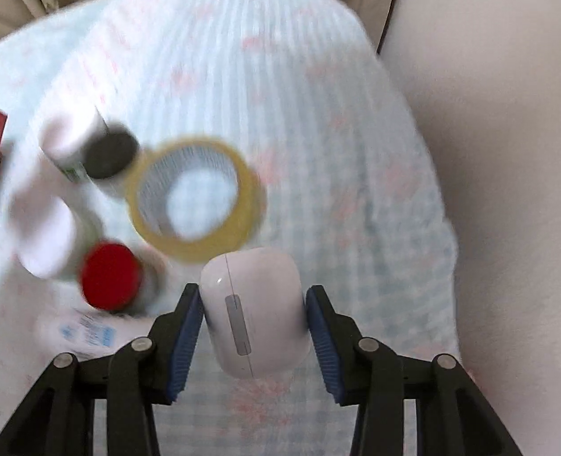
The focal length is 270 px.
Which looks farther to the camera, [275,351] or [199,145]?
[199,145]

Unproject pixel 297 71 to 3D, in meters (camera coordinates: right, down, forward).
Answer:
(0.025, -0.192, 0.299)

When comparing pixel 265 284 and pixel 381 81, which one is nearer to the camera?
pixel 265 284

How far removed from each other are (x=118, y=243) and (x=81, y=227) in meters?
0.05

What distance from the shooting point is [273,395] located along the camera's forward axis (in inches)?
6.99

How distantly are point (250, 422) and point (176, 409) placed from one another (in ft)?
0.19

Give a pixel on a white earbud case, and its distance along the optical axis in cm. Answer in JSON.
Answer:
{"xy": [254, 315], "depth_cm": 11.3}

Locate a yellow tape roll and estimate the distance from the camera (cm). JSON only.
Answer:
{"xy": [199, 199], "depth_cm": 22.7}

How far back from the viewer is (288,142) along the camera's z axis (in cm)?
25.7

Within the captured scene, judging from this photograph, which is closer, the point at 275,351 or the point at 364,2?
the point at 275,351

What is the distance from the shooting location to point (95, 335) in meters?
0.14

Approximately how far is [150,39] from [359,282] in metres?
0.42

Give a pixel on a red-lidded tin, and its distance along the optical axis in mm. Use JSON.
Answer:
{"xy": [112, 275], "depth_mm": 164}

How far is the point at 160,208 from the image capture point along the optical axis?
0.715ft

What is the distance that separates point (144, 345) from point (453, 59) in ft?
1.79

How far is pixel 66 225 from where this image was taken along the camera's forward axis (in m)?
0.17

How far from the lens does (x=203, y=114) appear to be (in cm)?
25.9

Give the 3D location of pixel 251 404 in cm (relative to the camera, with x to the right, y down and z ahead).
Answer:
(-1.8, 13.2, 17.3)

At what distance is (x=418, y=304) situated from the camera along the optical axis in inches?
8.46

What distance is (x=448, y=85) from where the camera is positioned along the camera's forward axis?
1.208 feet
